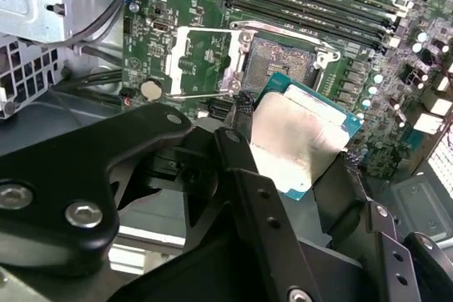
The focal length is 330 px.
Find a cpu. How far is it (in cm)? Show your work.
Pixel: (294, 137)
Edge pixels: (253, 114), (332, 162)
Span in the image = sqrt((332 - 253)**2 + (162 - 114)**2) = 92 px
True span ~ 4.3 cm
Distance = focal length * true span / span in the image = 330 * 4.3 / 92 = 15.4 cm
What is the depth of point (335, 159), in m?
0.151
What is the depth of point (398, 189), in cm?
32.1
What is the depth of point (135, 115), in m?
0.095
